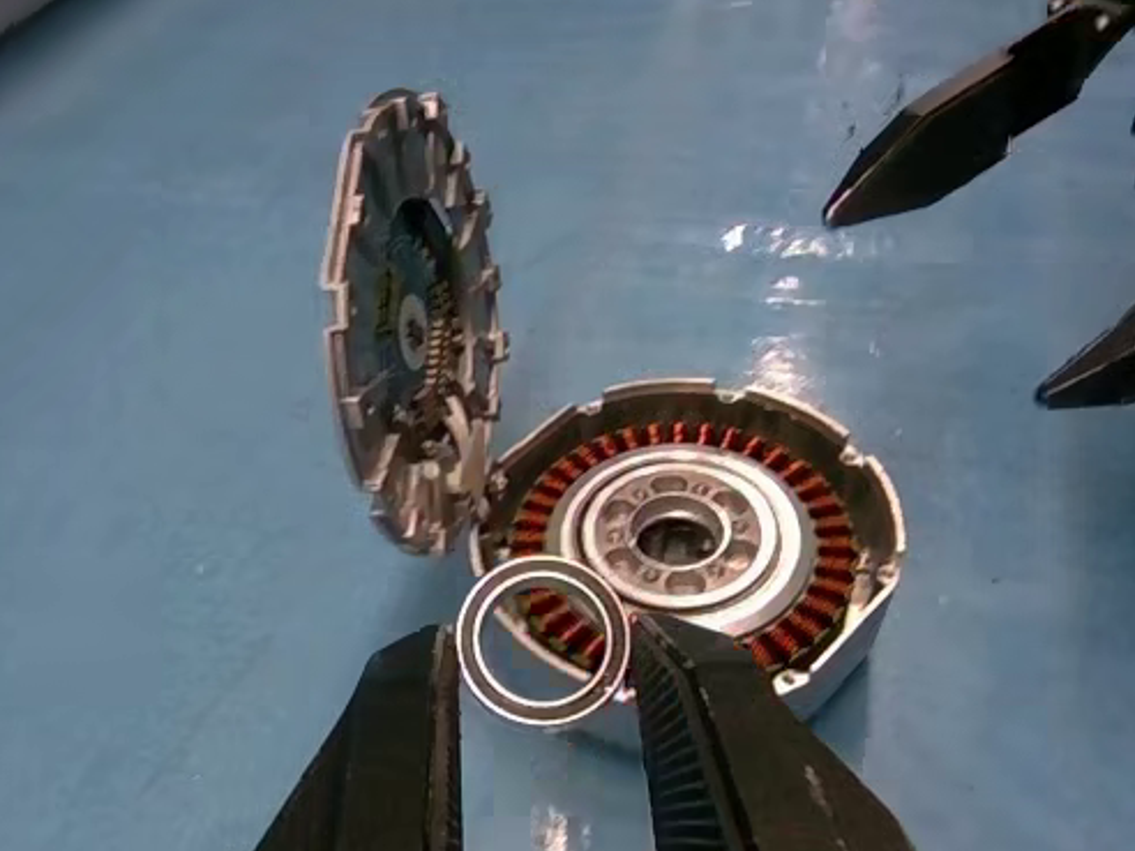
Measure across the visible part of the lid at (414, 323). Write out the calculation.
Actual span ~ 9.1 cm
Endpoints: (400, 90), (429, 553)
Apparent span = sqrt((429 - 400)**2 + (553 - 90)**2) = 464 px
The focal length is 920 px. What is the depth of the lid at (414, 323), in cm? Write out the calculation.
Distance = focal length * actual span / apparent span = 920 * 9.1 / 464 = 18.0 cm
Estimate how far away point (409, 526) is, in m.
0.181
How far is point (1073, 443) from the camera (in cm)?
24.6
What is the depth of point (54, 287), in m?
0.374
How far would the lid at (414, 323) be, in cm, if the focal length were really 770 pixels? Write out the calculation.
Distance = focal length * actual span / apparent span = 770 * 9.1 / 464 = 15.1 cm
